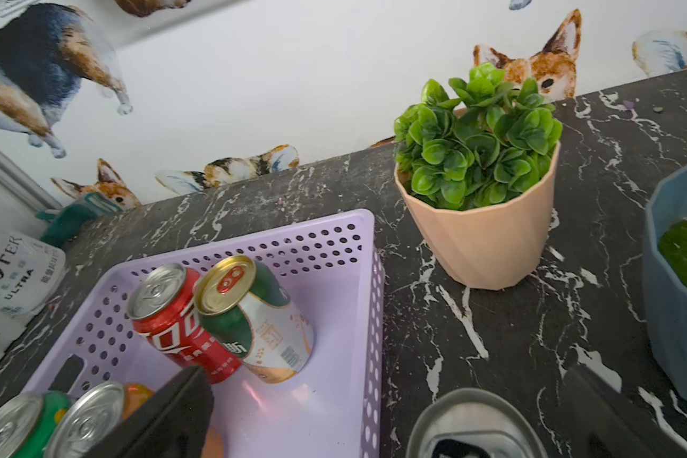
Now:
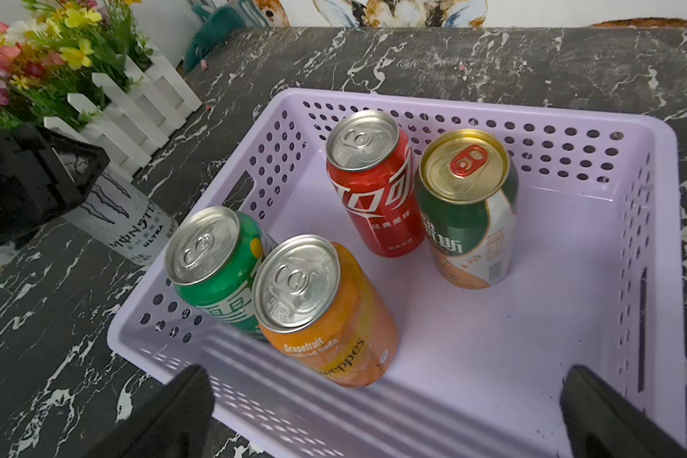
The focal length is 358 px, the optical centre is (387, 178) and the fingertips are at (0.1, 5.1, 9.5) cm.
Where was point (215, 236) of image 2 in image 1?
[18, 422]
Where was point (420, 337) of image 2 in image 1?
[245, 446]
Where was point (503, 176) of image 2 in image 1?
[251, 281]
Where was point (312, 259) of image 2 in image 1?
[105, 402]
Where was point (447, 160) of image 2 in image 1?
[216, 284]
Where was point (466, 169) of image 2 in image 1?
[228, 286]
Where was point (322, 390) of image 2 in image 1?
out of view
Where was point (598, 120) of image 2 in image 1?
[336, 220]
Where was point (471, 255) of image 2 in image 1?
[255, 350]
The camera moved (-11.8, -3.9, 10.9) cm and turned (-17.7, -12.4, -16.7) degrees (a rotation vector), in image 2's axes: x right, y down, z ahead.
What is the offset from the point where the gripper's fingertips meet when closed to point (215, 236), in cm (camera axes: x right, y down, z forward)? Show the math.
Same point in image 1: (18, 422)
Lens distortion: small
Without the rotation = (18, 422) rotated by (17.7, 12.4, 16.7) degrees = (149, 187)
Disparity in x = 149 - 215 = -66 px
Pixels from centre = 149 - 387 = -238 px
Depth = (focal length * move right - pixels from centre * move ahead) / disparity = (358 * (-11.8) - (-238) * 10.9) / (-66) = (-4224.4 - (-2594.2)) / (-66) = -1630.2 / (-66) = 24.7 cm
Right of the camera ~ -11.8 cm
Down from the camera ~ 3.7 cm
From the fingertips = (right, down, depth) - fingertips = (-11.8, 3.7, 24.7) - (0.1, 5.1, 9.5) = (-11.9, -1.4, 15.2) cm
Between the fingers? no
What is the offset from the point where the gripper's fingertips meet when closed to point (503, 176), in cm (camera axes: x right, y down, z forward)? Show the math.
Same point in image 1: (251, 281)
Lens distortion: small
Without the rotation = (251, 281) rotated by (17.7, 12.4, 16.7) degrees = (330, 137)
Disparity in x = 330 - 503 = -173 px
Pixels from centre = 330 - 387 = -57 px
Depth = (focal length * move right - pixels from centre * move ahead) / disparity = (358 * (-11.8) - (-57) * 10.9) / (-173) = (-4224.4 - (-621.3)) / (-173) = -3603.1 / (-173) = 20.8 cm
Right of the camera = (x - centre x) * depth / focal length = (503 - 387) * 20.8 / 358 = 6.7 cm
Down from the camera = (y - centre y) * depth / focal length = (176 - 178) * 20.8 / 358 = -0.1 cm
From the fingertips = (right, down, depth) - fingertips = (6.7, -0.1, 20.8) - (0.1, 5.1, 9.5) = (6.6, -5.2, 11.3) cm
Between the fingers? no
